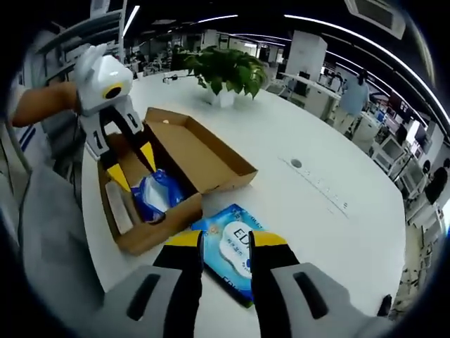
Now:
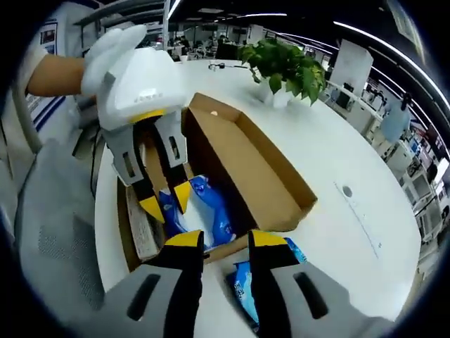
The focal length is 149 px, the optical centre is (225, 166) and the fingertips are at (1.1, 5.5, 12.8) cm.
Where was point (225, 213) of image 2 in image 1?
[179, 190]
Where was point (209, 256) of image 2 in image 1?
[167, 216]
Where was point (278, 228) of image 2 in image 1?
[212, 189]
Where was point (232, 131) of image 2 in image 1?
[182, 133]
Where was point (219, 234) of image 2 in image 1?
[176, 205]
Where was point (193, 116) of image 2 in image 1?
[149, 127]
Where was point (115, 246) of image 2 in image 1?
[103, 234]
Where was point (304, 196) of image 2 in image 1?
[244, 169]
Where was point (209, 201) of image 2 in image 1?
[165, 183]
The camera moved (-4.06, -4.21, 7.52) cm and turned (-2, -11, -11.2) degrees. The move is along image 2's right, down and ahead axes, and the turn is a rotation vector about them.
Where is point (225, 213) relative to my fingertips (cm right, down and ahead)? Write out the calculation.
Same point in image 1: (179, 190)
Lens distortion: small
With the camera's turn undone = (179, 190) rotated by (2, 11, 11.2) degrees = (206, 178)
Parallax in y = 178 - 213 = -35 px
Pixels from centre = 178 - 166 = 12 px
Depth = (focal length · move down - pixels from centre · move ahead) / parallax = (149 · (-4.21) - 12 · 7.52) / (-35) = (-627.29 - 90.24) / (-35) = -717.53 / (-35) = 20.5 cm
Right of the camera ≈ 0.0 cm
Down from the camera ≈ 6.7 cm
Offset = (right, down, depth) - fingertips = (0.0, 6.7, 20.5) - (1.1, 5.5, 12.8) = (-1.1, 1.2, 7.7) cm
Would closing now pinch that exact spot? no
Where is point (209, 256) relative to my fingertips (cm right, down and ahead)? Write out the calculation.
Same point in image 1: (167, 216)
Lens distortion: too large to triangulate
Depth by eye ≈ 13.3 cm
Right of the camera ≈ -1.7 cm
Down from the camera ≈ 9.4 cm
Offset = (right, down, depth) - fingertips = (-1.7, 9.4, 13.3) - (1.1, 5.5, 12.8) = (-2.8, 3.9, 0.5) cm
Would closing now pinch that exact spot? no
